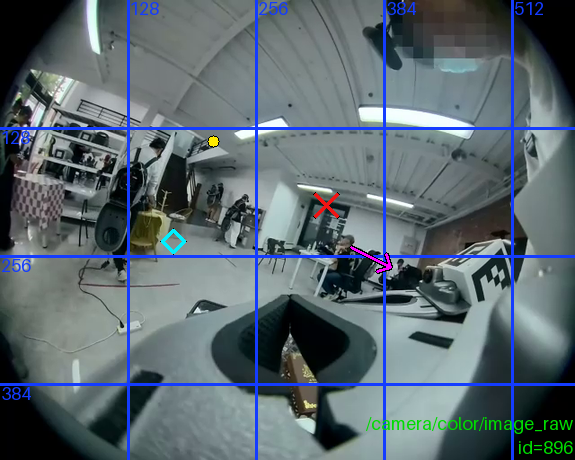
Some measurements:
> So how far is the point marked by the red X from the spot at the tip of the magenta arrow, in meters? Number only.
3.01
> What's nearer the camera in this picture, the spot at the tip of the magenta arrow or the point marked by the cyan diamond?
point marked by the cyan diamond
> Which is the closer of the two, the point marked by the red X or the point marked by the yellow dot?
point marked by the yellow dot
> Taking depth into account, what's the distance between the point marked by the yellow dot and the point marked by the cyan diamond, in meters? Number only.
2.75
